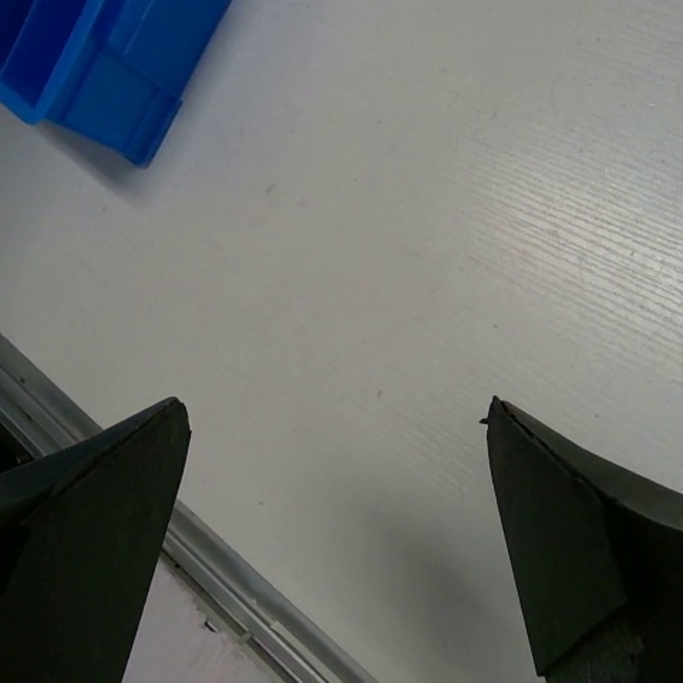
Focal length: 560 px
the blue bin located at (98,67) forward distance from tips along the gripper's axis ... 244mm
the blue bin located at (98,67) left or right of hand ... left
